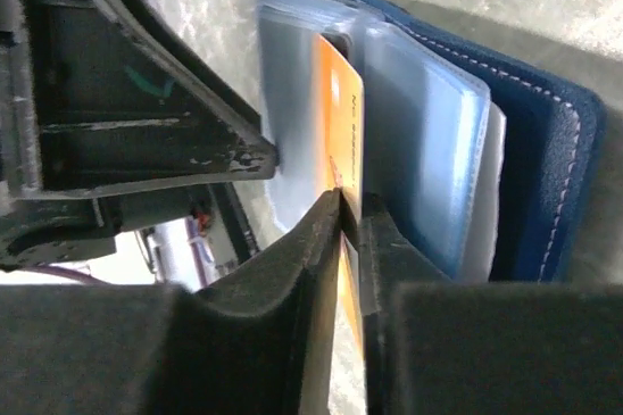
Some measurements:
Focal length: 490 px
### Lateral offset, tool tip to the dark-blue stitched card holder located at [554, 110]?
From here, 44 millimeters to the right.

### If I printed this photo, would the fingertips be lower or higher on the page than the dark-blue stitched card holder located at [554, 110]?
In the photo, the fingertips appear lower than the dark-blue stitched card holder located at [554, 110].

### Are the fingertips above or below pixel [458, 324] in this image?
In the image, the fingertips are above pixel [458, 324].

